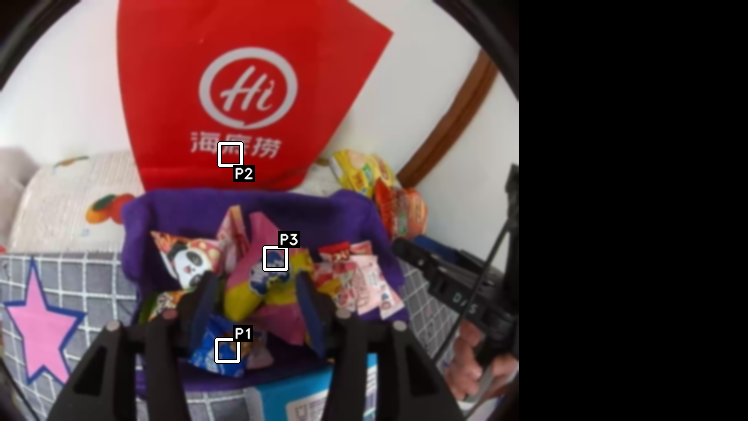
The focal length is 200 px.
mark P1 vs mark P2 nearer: Mark P1.
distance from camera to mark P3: 15.5 centimetres.
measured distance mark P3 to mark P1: 8.6 centimetres.
